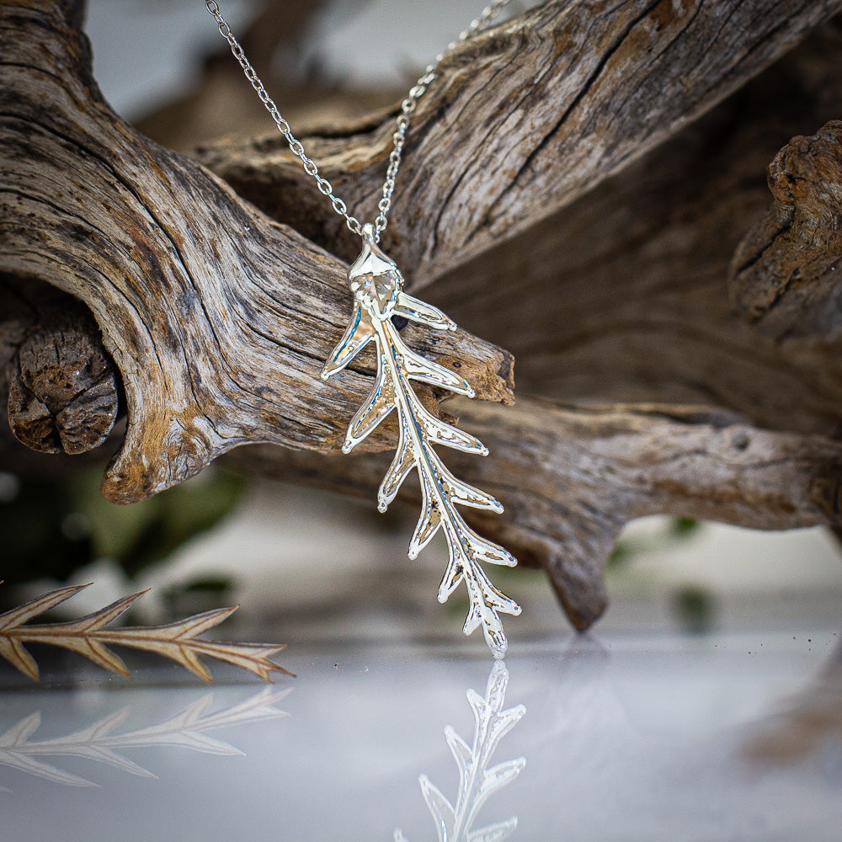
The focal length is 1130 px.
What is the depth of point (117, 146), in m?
0.119
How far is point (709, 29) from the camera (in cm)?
12.9
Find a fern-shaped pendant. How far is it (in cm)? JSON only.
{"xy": [419, 433], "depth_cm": 12.6}
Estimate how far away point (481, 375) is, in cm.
12.4
